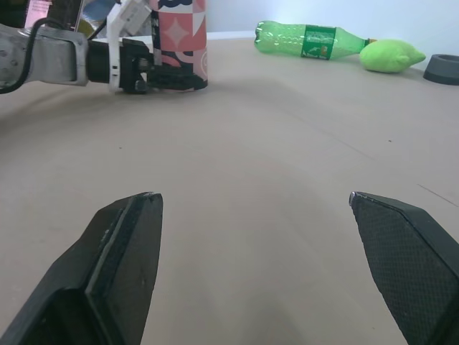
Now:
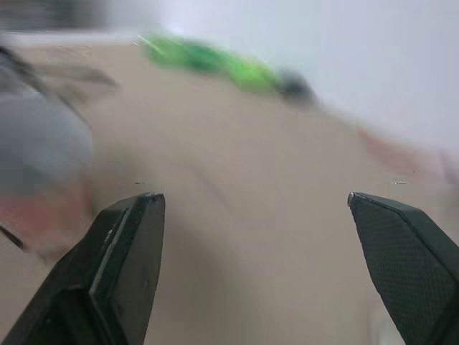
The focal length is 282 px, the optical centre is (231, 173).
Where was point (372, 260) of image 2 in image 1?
on the gripper
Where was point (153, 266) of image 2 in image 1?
on the gripper
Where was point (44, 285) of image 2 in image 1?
on the gripper
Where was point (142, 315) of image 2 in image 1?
on the gripper
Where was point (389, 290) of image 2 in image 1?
on the gripper
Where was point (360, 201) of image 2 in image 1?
on the gripper
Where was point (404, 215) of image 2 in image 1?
on the gripper
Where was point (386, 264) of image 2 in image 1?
on the gripper
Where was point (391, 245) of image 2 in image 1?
on the gripper
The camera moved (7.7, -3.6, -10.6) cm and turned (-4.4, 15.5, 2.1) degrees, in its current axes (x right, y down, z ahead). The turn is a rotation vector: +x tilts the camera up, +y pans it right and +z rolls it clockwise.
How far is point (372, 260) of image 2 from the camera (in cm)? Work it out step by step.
Same point in image 1: it moves with the camera, so can't triangulate
Depth ~ 8.7 cm
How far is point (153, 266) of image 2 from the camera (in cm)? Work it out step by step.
Same point in image 1: it moves with the camera, so can't triangulate
Depth ~ 8.2 cm
